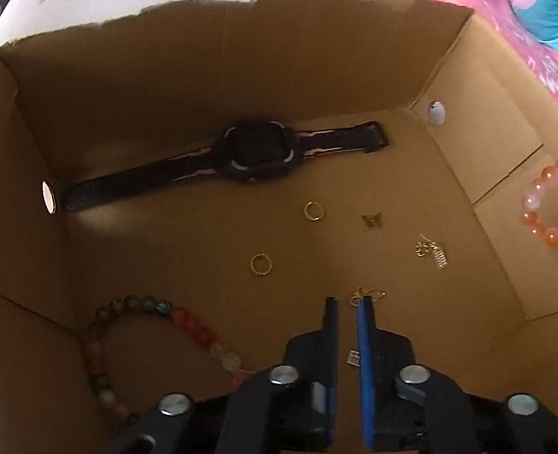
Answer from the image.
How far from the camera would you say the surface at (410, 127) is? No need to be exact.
27 centimetres.
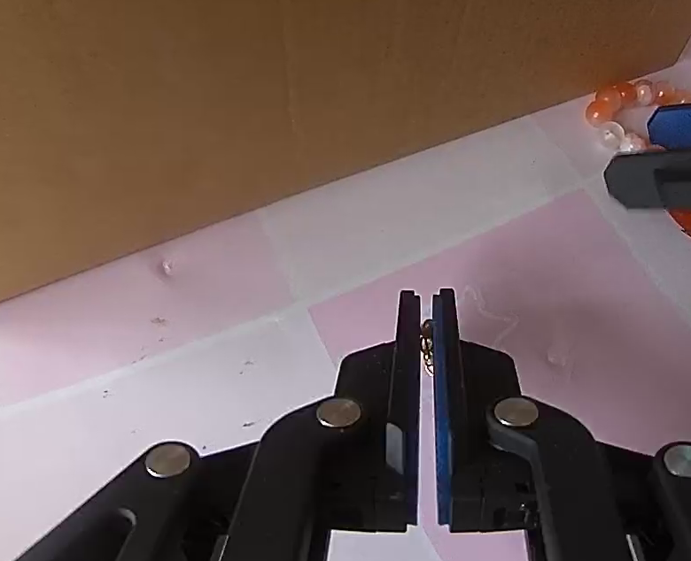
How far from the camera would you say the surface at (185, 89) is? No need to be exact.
11 centimetres.
